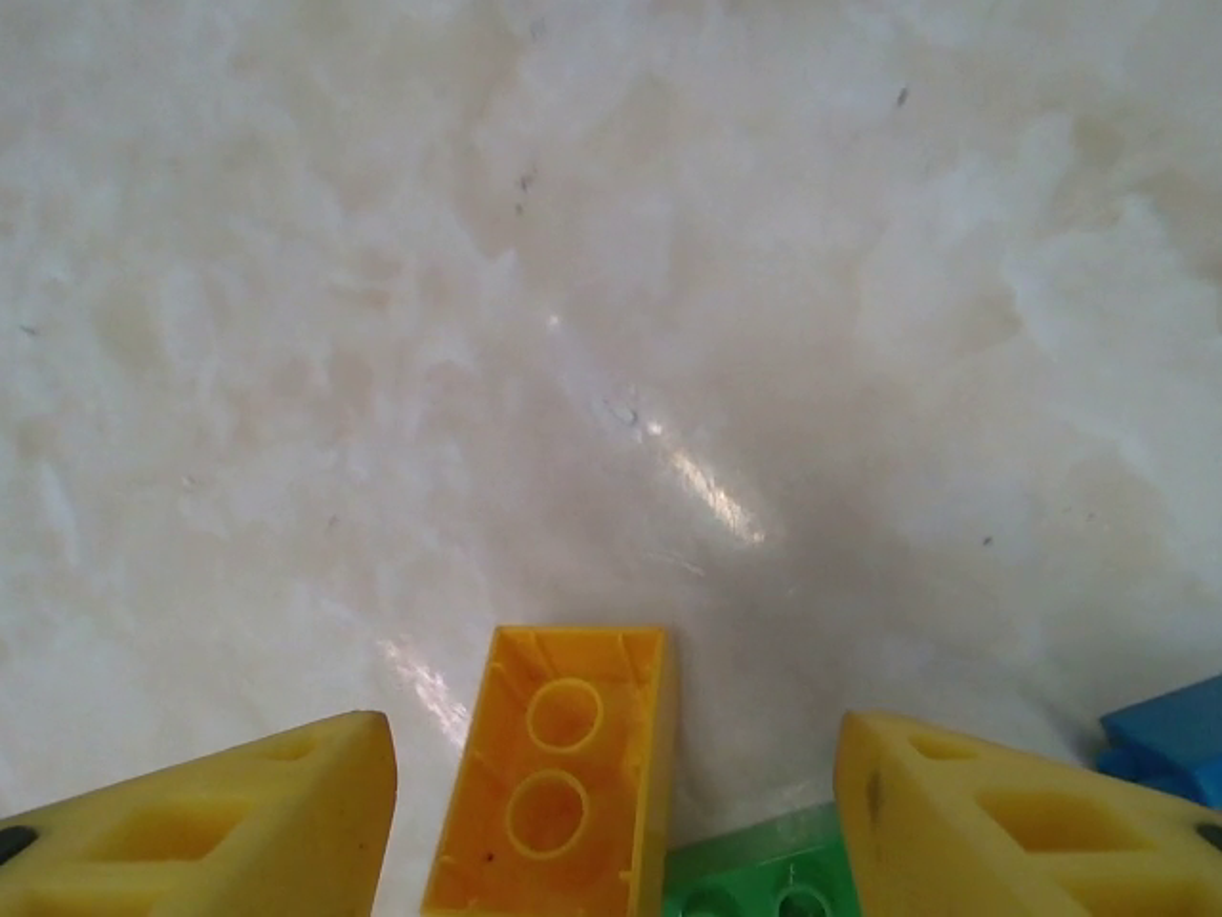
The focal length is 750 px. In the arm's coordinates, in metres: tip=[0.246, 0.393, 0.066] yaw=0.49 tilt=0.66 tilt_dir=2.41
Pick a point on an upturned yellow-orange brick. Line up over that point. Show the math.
Upturned yellow-orange brick: at (550, 780)
Going straight down, the gripper lands at: (667, 709)
Offset right in the image ≈ -0.016 m
Offset up in the image ≈ -0.009 m
Image right, in the arm's axes = (cos(yaw), sin(yaw)) = (cos(0.49), sin(0.49)) = (0.882, 0.471)
Image up, in the arm's axes = (-sin(yaw), cos(yaw)) = (-0.471, 0.882)
Move = offset right · image right + offset up · image up = -0.016 · (0.882, 0.471) + (-0.009) · (-0.471, 0.882) = (-0.010, -0.015) m
Goal = tip + move = (0.246, 0.393) + (-0.010, -0.015) = (0.236, 0.378) m
Length of the move = √((-0.010)² + (-0.015)²) = 0.018 m
Lined up before the move (within 0.02 m)? 0.018 < 0.02, so yes
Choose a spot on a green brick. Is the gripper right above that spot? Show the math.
Green brick: at (760, 883)
Going straight down, the gripper lands at: (667, 709)
Offset right in the image ≈ 0.014 m
Offset up in the image ≈ -0.027 m
Image right, in the arm's axes = (cos(yaw), sin(yaw)) = (cos(0.49), sin(0.49)) = (0.882, 0.471)
Image up, in the arm's axes = (-sin(yaw), cos(yaw)) = (-0.471, 0.882)
Move = offset right · image right + offset up · image up = 0.014 · (0.882, 0.471) + (-0.027) · (-0.471, 0.882) = (0.025, -0.017) m
Goal = tip + move = (0.246, 0.393) + (0.025, -0.017) = (0.271, 0.376) m
Length of the move = √(0.025² + (-0.017)²) = 0.030 m
Lined up (within 0.02 m)? 0.030 ≥ 0.02, so no
